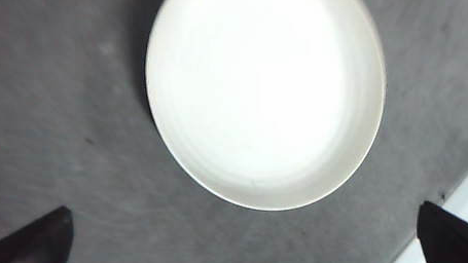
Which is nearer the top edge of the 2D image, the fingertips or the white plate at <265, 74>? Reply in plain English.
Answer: The white plate at <265, 74> is nearer the top of the 2D image than the fingertips.
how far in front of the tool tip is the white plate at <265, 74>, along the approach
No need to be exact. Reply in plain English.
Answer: Ignoring sideways offset, the white plate at <265, 74> is ahead of the fingertips along the gripper's axis by 11 inches.
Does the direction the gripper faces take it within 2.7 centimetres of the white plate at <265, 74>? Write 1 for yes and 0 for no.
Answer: 0
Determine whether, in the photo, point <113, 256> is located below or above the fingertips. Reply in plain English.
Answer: In the photo, point <113, 256> is below the fingertips.
